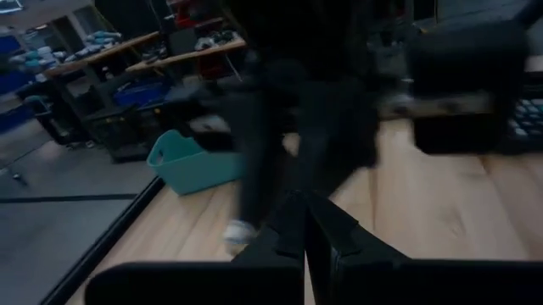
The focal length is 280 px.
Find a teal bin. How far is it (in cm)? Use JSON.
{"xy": [191, 169], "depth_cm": 45.8}
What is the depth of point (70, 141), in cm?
347.4
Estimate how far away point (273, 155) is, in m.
0.137
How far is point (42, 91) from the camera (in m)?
3.113
